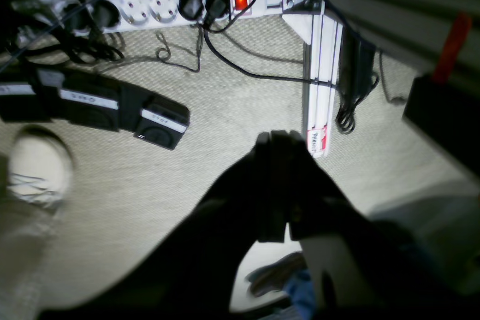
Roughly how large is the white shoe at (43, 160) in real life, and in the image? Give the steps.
Actual size ≈ 15.7 cm
Opposite edges: (29, 203), (51, 136)
Size in pixels = sqrt((51 - 29)^2 + (203 - 136)^2) = 71 px
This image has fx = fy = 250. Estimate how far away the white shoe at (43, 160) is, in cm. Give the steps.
Depth = focal length * actual size / size in pixels = 250 * 15.7 / 71 = 55.3 cm
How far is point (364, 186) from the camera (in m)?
0.948
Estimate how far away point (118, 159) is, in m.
0.642
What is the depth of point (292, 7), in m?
0.437
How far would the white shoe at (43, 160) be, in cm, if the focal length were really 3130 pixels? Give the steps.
Depth = focal length * actual size / size in pixels = 3130 * 15.7 / 71 = 692.1 cm
